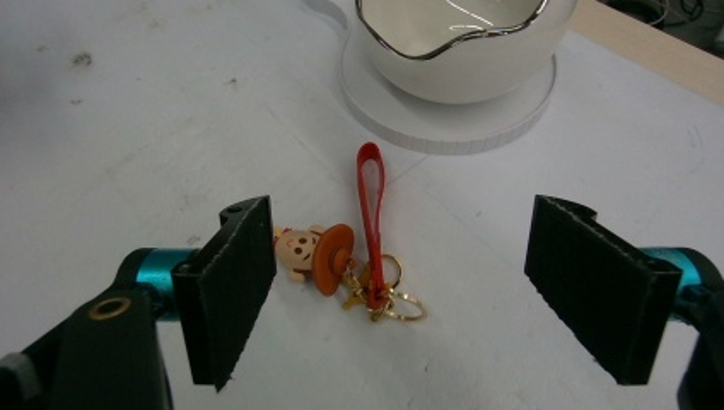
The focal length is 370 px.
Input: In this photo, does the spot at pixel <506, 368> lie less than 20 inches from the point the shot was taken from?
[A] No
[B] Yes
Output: B
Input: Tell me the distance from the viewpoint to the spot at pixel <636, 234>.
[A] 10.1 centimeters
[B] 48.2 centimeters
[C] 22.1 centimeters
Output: C
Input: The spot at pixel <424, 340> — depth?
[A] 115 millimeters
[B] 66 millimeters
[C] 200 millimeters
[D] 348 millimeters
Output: C
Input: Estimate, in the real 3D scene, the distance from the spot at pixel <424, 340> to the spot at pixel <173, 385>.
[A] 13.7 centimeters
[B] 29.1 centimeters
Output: A
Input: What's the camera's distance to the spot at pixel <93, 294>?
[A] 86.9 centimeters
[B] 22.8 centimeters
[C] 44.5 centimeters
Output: B
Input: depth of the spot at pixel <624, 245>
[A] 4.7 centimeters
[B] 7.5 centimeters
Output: B
